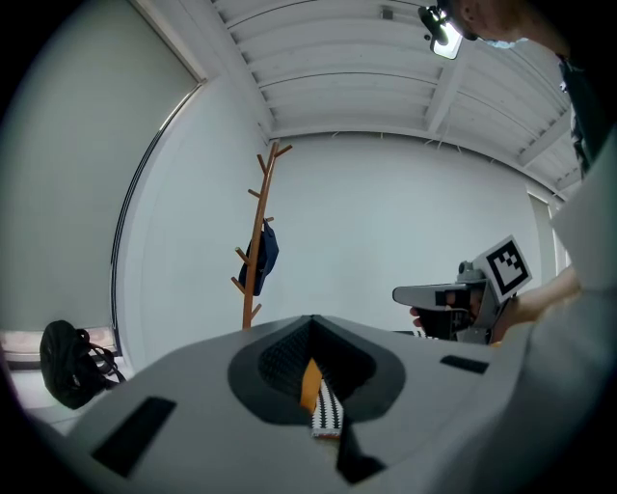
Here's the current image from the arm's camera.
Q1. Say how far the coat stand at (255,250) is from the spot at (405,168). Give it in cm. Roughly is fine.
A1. 158 cm

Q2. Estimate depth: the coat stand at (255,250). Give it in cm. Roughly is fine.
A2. 51 cm

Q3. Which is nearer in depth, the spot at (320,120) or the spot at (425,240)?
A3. the spot at (425,240)

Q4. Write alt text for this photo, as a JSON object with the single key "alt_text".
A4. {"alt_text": "Fisheye view from a gripper in a white-walled room, with a person at the right holding a device that has a black-and-white square marker."}

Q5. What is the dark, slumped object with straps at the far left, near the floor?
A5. It looks like a black backpack.

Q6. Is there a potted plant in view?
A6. No, there isn't.

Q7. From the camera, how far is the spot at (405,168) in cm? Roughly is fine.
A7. 120 cm

